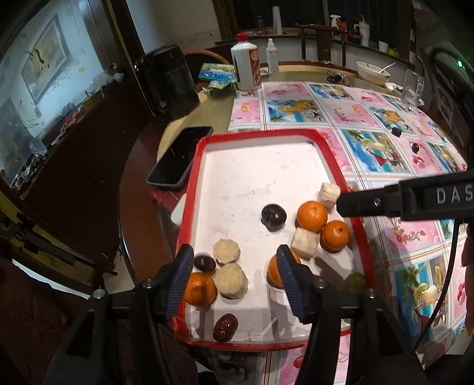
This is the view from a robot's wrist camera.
Moving straight from the camera at a steady speed, which of the black phone or the dark plum would be reached sooner?
=> The dark plum
To get the dark plum sliding away from the black phone, which side of it do I hit, right or left, camera view?
=> Left
Printing this photo line by line beginning at the top, would the reddish date start printing earlier than the black phone?
=> No
Suppose the black phone gets packed so it sits right over the dark plum. In the photo, does the black phone move left or right?
=> Right
Suppose we store range-from-camera for the reddish date and the white bottle at (245,67). Which gets the minimum of the two ranges, the white bottle at (245,67) or the reddish date?
=> The reddish date
